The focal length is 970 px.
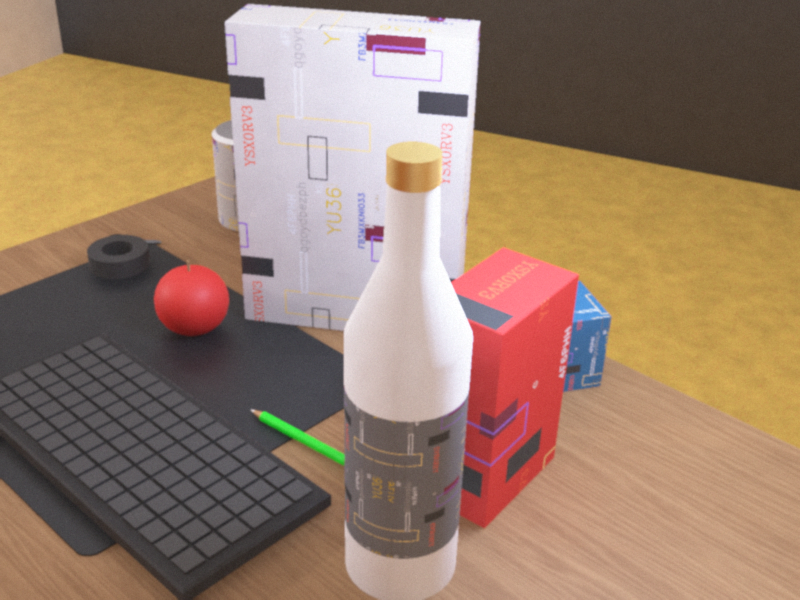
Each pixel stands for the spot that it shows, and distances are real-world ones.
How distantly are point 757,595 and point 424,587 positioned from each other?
0.735 ft

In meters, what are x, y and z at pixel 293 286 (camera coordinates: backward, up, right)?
(-0.898, 0.012, -0.098)

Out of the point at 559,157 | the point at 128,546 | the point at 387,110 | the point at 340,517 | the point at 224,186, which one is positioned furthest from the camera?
the point at 559,157

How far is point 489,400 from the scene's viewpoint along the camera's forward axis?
2.111 feet

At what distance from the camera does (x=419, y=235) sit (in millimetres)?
526

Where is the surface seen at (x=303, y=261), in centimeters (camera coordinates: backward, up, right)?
(-88.2, 3.5, -8.7)

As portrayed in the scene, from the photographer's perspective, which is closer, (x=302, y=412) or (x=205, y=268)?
(x=302, y=412)

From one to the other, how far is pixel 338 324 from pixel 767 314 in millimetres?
2048

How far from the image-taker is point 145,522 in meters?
0.671

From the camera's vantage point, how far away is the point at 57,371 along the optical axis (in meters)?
0.819

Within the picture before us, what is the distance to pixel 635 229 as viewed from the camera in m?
3.085

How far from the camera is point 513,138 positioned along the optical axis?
372.3 centimetres

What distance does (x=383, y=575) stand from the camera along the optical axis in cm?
62.9

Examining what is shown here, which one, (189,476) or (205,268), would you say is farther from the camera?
(205,268)

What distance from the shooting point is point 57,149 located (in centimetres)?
352.5

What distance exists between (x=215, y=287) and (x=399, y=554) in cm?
35.4

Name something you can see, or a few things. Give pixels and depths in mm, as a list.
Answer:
- bottle (406,397): 553 mm
- pen (301,437): 768 mm

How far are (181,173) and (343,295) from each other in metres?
2.611
